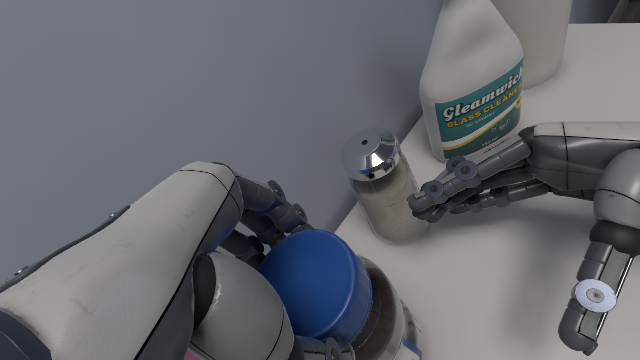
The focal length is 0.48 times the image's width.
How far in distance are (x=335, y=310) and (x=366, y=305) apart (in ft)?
0.077

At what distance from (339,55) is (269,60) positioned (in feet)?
0.292

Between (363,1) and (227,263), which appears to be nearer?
(227,263)

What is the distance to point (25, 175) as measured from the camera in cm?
18.6

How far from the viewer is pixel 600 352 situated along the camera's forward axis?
234mm

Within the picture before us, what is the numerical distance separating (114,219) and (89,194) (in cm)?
15.1

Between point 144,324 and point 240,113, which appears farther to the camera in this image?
point 240,113

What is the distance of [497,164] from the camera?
21.5 centimetres

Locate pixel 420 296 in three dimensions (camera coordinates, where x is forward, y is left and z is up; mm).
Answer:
(308, -99, -114)

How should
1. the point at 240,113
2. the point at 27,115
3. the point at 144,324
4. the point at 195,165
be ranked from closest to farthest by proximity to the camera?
the point at 144,324 < the point at 195,165 < the point at 27,115 < the point at 240,113

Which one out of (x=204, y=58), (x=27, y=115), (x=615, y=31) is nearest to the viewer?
(x=27, y=115)

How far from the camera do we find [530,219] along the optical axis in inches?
12.18

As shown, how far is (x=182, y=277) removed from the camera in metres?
0.082

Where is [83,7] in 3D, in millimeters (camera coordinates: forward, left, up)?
(180, 136, 99)

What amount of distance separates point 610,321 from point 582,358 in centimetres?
3.7

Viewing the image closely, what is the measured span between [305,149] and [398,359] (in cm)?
21.0

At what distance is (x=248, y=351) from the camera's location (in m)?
0.095

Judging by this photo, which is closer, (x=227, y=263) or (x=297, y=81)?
(x=227, y=263)

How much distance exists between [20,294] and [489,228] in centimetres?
34.8

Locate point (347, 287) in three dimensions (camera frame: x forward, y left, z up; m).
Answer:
(0.159, -0.014, -0.054)

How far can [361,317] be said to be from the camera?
167 mm

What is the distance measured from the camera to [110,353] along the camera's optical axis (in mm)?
61

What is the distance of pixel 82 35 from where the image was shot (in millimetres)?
184
